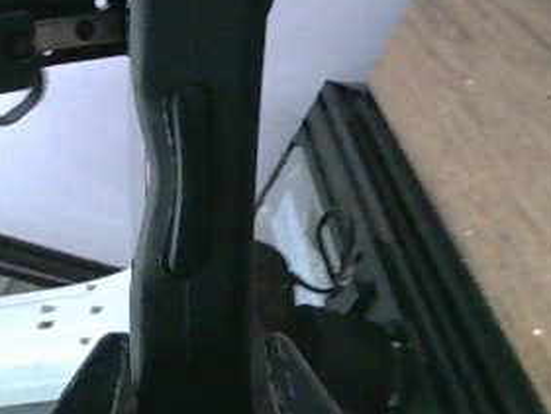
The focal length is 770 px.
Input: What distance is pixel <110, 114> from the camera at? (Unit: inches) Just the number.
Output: 27.6
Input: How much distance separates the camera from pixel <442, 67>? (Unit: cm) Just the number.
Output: 53.2
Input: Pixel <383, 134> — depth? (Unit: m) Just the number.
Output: 0.585
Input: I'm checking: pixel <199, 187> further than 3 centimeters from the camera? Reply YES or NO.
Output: YES.
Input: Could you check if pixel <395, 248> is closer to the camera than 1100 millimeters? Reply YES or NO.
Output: YES.
